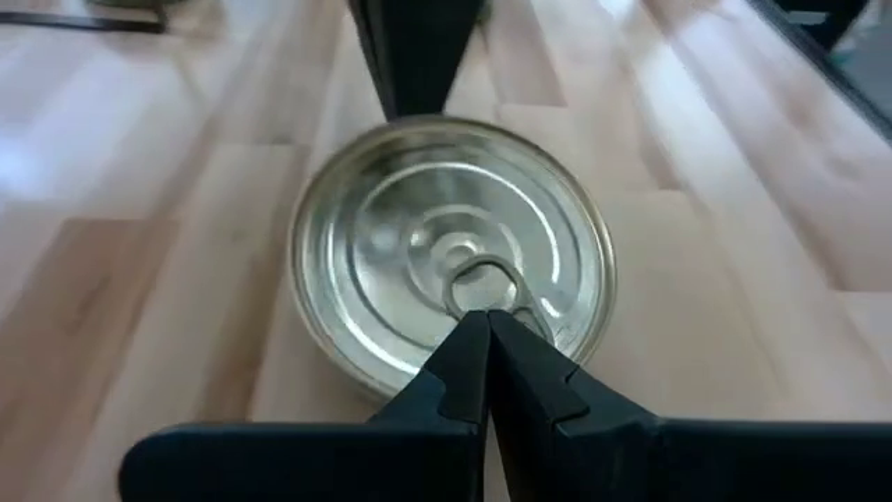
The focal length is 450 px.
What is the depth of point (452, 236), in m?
0.115
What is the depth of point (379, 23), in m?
0.114
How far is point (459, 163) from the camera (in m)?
0.117
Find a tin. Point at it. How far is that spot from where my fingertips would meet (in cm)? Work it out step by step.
Where the fingertips would meet: pixel (490, 334), depth ≈ 11.0 cm
Tin: pixel (441, 193), depth ≈ 11.6 cm
Forward = object depth - fingertip depth = 11.6 - 11.0 = 0.6 cm
Right of the fingertips ≈ -1.2 cm
Down from the fingertips ≈ -3.5 cm
Distance = √(forward² + right² + down²) = √(0.6² + (-1.2)² + (-3.5)²) = 3.7 cm
